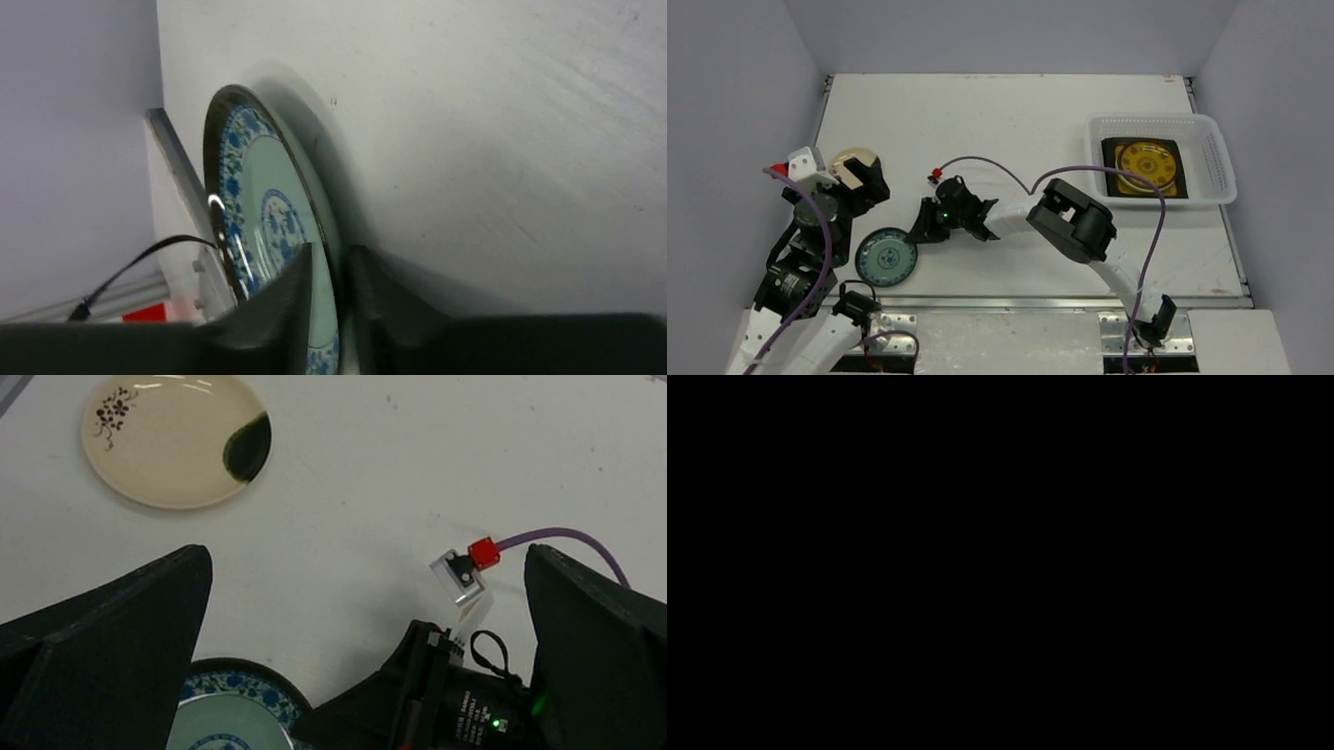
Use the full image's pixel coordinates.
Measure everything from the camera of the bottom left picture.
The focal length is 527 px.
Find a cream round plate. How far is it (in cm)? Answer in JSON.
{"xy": [168, 433], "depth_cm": 44.3}
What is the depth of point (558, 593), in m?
0.121
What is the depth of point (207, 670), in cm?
36.8
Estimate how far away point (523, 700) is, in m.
0.311
